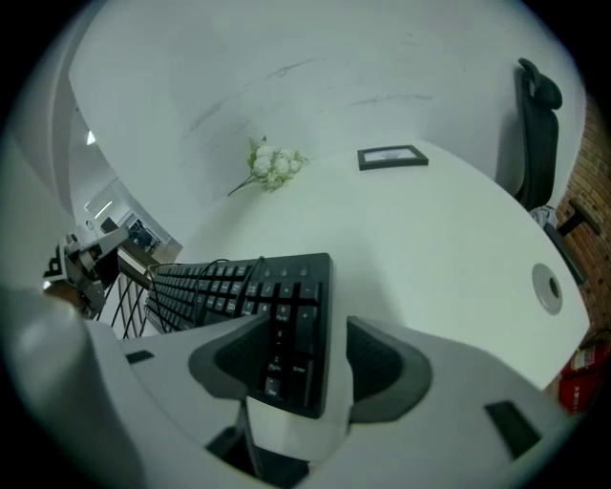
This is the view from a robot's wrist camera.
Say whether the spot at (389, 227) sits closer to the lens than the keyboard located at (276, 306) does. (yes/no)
no
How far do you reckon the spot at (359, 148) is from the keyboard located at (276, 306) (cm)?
about 49.7 cm
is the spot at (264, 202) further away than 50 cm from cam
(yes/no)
no
